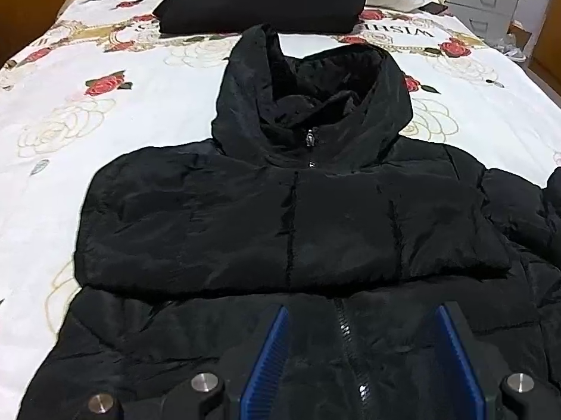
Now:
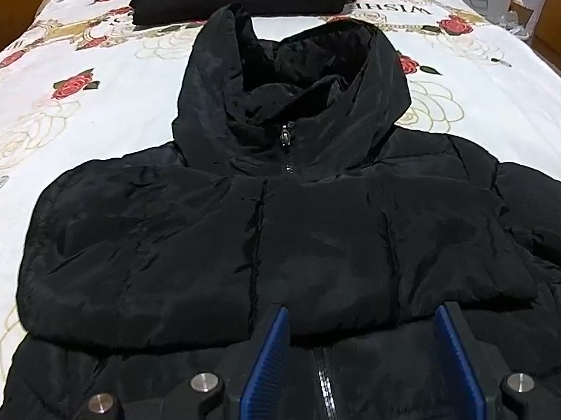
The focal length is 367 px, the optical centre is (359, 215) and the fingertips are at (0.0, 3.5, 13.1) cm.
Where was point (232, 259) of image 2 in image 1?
[272, 227]
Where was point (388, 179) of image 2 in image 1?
[395, 176]
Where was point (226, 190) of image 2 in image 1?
[265, 177]
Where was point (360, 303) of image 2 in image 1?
[372, 263]
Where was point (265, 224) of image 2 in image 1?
[298, 203]
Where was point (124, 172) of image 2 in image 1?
[179, 157]
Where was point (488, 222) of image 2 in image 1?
[473, 210]
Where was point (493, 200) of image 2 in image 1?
[478, 195]
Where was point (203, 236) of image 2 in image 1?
[248, 210]
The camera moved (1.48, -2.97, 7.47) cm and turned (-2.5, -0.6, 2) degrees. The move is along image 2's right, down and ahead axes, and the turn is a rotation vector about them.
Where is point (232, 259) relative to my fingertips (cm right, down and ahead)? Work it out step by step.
Match in image 1: (272, 227)
Lens distortion: too large to triangulate
Depth: about 23.2 cm
Right of the camera: about -8.4 cm
Down from the camera: about 2.9 cm
Offset = (right, down, depth) - fingertips = (-8.4, 2.9, 23.2) - (0.0, 3.5, 13.1) = (-8.4, -0.6, 10.1) cm
Between the fingers? no
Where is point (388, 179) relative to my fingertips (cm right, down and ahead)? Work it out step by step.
Match in image 1: (395, 176)
Lens distortion: small
With the camera's turn undone = (395, 176) rotated by (2.5, 0.6, -2) degrees = (397, 158)
Parallax in y = 158 - 179 = -21 px
Pixels from centre = 158 - 215 = -57 px
Depth = (focal length * move down - pixels from centre * move ahead) / parallax = (367 * (-2.97) - (-57) * 7.47) / (-21) = (-1089.99 - (-425.79)) / (-21) = -664.2 / (-21) = 31.6 cm
Right of the camera = (x - centre x) * depth / focal length = (388 - 359) * 31.6 / 367 = 2.5 cm
Down from the camera = (y - centre y) * depth / focal length = (179 - 215) * 31.6 / 367 = -3.1 cm
Offset = (right, down, depth) - fingertips = (2.5, -3.1, 31.6) - (0.0, 3.5, 13.1) = (2.5, -6.6, 18.5) cm
Between the fingers? no
